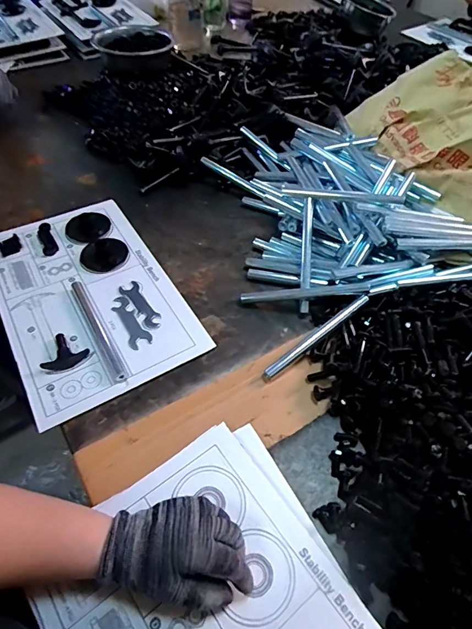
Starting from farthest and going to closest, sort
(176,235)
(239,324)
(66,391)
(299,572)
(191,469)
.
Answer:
1. (176,235)
2. (239,324)
3. (66,391)
4. (191,469)
5. (299,572)

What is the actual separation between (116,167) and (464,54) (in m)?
1.199

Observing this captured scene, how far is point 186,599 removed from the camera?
325mm

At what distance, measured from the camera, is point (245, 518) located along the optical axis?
0.394 meters

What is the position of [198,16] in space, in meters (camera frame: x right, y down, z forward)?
(-0.113, -0.897, 1.205)

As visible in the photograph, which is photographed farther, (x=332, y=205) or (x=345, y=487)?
(x=332, y=205)

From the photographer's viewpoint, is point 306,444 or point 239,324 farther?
point 239,324

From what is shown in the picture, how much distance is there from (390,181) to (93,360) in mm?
524

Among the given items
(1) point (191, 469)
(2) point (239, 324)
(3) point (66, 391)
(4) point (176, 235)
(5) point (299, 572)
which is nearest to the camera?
(5) point (299, 572)

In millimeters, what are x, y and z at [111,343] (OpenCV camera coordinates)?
(-164, 38, 528)

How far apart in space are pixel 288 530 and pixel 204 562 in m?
0.104

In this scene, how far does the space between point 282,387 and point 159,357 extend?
16.1cm

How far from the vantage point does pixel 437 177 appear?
0.635 m

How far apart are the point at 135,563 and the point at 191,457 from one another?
0.121 meters

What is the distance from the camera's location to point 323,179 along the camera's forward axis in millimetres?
663

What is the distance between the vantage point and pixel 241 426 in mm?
460

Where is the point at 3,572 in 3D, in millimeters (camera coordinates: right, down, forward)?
(-181, 201, 312)

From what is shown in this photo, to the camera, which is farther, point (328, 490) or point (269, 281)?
point (269, 281)

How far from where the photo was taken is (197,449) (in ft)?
1.427

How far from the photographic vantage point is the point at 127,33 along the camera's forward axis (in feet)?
3.043

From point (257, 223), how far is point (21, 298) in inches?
15.39

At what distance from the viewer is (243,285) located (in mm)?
606

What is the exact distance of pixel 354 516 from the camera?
400mm
